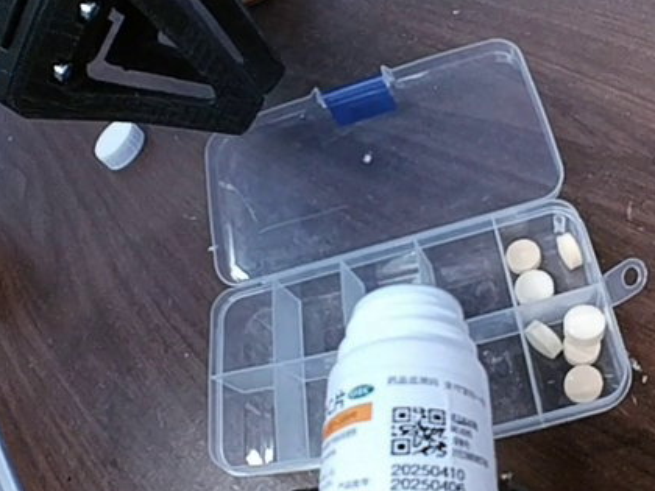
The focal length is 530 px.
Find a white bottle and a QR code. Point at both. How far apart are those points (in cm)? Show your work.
White bottle: at (409, 471), depth ≈ 7.6 cm
QR code: at (418, 427), depth ≈ 8.2 cm
Gap across the image ≈ 0.6 cm
Depth gap = 8.2 − 7.6 = 0.6 cm
Distance = √(gap across the image² + depth gap²) = √(0.6² + 0.6²) = 0.8 cm
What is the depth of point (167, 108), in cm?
15.3
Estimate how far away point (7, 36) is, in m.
0.118
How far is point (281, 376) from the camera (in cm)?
16.2
